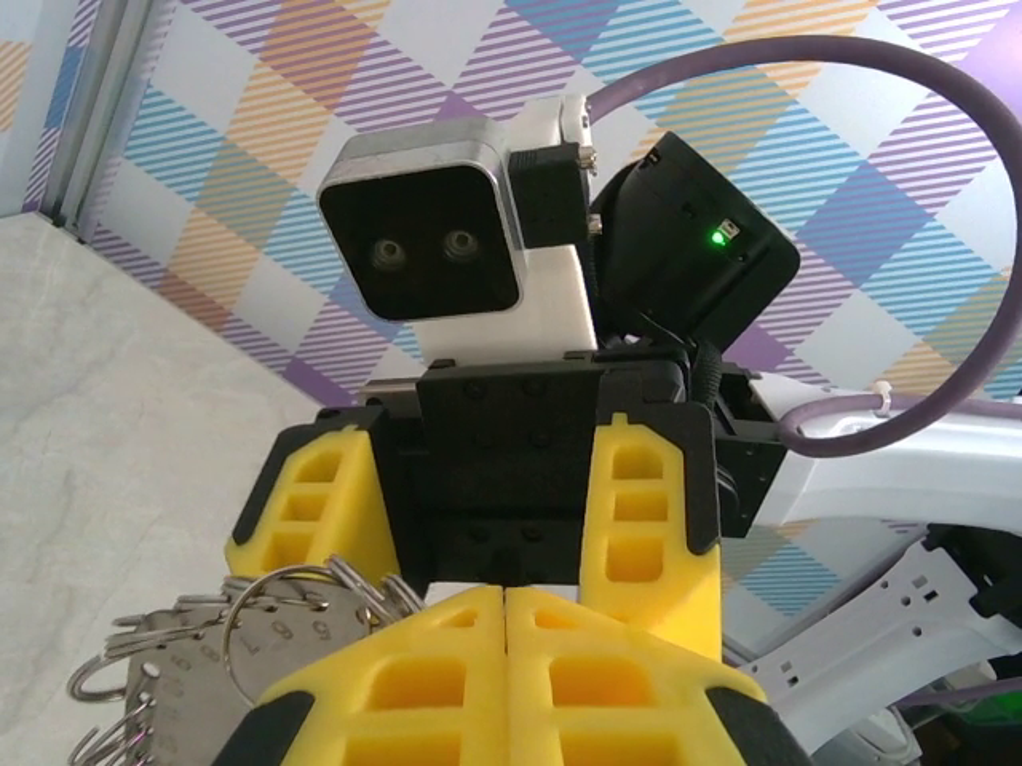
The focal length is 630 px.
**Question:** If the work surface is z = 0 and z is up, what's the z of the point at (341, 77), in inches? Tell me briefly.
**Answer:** Its height is 11.2 inches.

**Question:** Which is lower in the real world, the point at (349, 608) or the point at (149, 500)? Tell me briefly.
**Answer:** The point at (149, 500) is lower.

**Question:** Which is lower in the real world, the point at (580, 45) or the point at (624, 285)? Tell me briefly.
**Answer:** It's the point at (624, 285).

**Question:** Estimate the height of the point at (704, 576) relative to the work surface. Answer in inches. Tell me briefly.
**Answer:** It's 14.6 inches up.

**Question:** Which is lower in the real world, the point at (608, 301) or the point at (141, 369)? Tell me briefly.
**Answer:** The point at (141, 369) is lower.

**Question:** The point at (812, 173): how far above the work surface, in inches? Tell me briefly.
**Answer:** Its height is 18.8 inches.

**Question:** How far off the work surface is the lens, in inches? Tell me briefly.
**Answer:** The camera is at 16.5 inches.

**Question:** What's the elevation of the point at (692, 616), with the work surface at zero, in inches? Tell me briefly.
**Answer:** Its height is 14.4 inches.

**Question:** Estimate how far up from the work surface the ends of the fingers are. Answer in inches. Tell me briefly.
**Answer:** The tips are 14.0 inches up.

